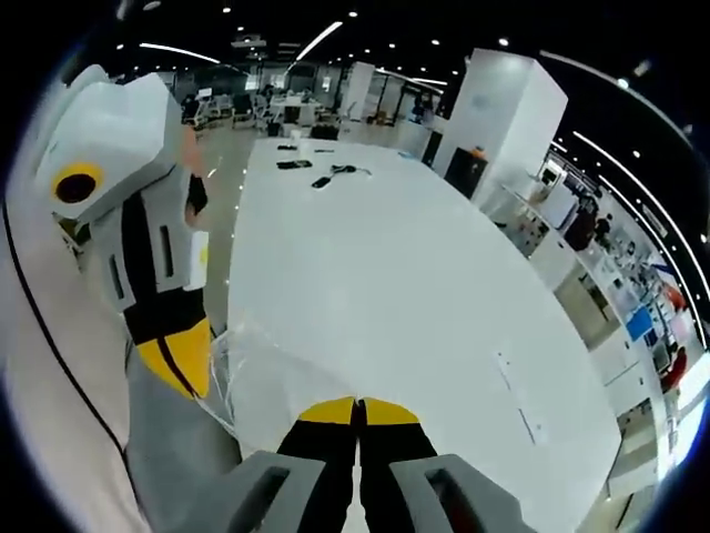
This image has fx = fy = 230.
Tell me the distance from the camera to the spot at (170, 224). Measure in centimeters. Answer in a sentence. Its depth is about 8.3 cm.
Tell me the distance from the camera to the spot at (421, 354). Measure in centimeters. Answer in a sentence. Its depth is about 45.9 cm.
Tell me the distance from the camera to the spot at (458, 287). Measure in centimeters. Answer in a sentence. Its depth is about 63.4 cm.
